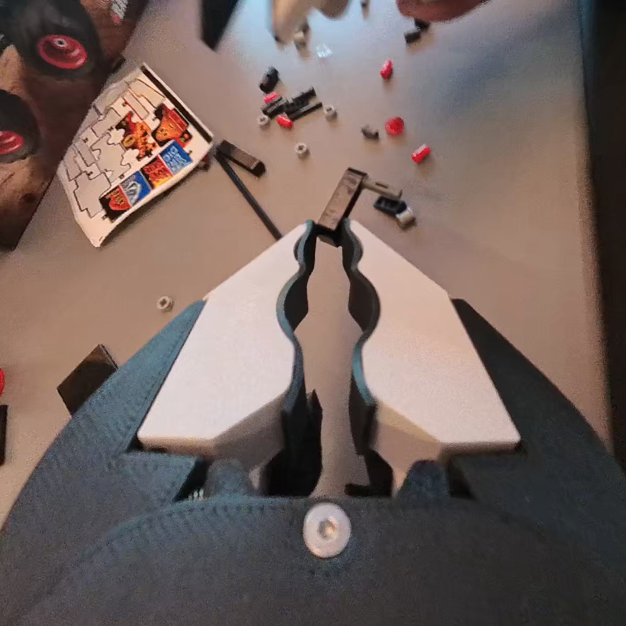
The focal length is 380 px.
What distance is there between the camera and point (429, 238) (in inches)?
7.17

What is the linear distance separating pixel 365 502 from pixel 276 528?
0.012 m

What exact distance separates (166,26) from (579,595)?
0.412 m

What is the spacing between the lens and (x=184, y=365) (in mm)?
80

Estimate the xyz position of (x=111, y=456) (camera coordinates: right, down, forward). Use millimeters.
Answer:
(-32, 22, 67)

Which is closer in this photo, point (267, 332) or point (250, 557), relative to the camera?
point (250, 557)

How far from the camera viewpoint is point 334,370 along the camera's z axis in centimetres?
17.9

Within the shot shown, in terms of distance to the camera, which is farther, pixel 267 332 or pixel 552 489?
pixel 267 332

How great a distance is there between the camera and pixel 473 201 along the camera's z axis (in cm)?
18.0

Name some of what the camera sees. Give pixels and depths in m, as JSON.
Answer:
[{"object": "grey tabletop", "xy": [491, 116], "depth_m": 0.189}, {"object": "thin black axle", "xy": [248, 195], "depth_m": 0.219}]

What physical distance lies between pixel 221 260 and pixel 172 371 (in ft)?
0.478

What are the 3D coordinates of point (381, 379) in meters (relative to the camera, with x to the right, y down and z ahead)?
(0.014, 0.012, 0.076)

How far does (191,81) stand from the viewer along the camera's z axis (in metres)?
0.272

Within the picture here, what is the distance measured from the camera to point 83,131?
0.955 feet

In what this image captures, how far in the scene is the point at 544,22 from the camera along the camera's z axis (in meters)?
0.193

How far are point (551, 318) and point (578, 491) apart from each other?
11.7 centimetres

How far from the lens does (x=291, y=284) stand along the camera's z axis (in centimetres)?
10.0
